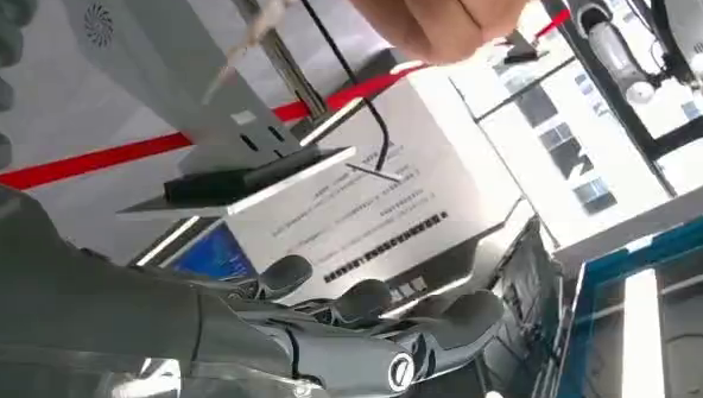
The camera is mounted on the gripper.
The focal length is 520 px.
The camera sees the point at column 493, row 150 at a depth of 19 ft.
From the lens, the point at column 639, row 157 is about 17 ft away.
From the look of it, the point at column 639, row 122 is 17 ft from the camera.
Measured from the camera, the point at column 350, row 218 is 18 ft away.
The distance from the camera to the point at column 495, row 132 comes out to 19 ft.
